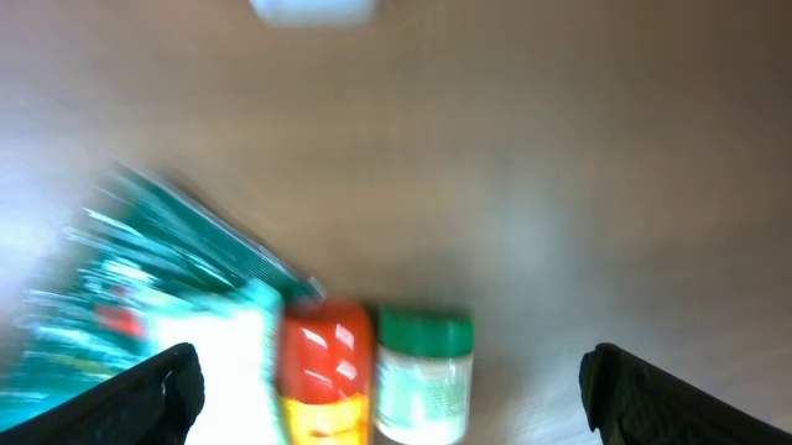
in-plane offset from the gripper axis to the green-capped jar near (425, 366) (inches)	0.7 right and 4.7 down
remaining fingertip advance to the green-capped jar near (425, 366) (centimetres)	11.6
